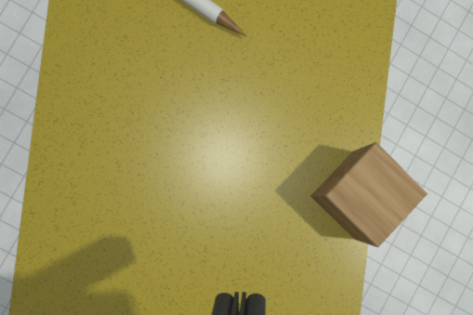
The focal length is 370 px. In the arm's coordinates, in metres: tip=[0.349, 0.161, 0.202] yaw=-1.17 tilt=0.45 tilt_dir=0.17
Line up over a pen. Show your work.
Pen: at (196, 1)
Spot straight below the gripper: (237, 257)
Error right in the picture: about -0.026 m
Error up in the picture: about 0.146 m
Picture right, in the arm's axes = (cos(yaw), sin(yaw)) = (cos(-1.17), sin(-1.17)) = (0.390, -0.921)
Picture up, in the arm's axes = (-sin(yaw), cos(yaw)) = (0.921, 0.390)
Move = error right * picture right + error up * picture up = -0.026 * (0.390, -0.921) + 0.146 * (0.921, 0.390) = (0.124, 0.081) m
Target = tip + move = (0.349, 0.161) + (0.124, 0.081) = (0.473, 0.242) m
Distance to move = sqrt(0.124^2 + 0.081^2) = 0.148 m
Lined up before the move (within 0.02 m)? 0.148 >= 0.02, so no
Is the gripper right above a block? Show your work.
Block: at (369, 194)
Spot straight below the gripper: (237, 257)
Error right in the picture: about 0.065 m
Error up in the picture: about 0.039 m
Picture right, in the arm's axes = (cos(yaw), sin(yaw)) = (cos(-1.17), sin(-1.17)) = (0.390, -0.921)
Picture up, in the arm's axes = (-sin(yaw), cos(yaw)) = (0.921, 0.390)
Move = error right * picture right + error up * picture up = 0.065 * (0.390, -0.921) + 0.039 * (0.921, 0.390) = (0.061, -0.045) m
Target = tip + move = (0.349, 0.161) + (0.061, -0.045) = (0.410, 0.116) m
Distance to move = sqrt(0.061^2 + (-0.045)^2) = 0.076 m
Lined up (within 0.02 m)? 0.076 >= 0.02, so no
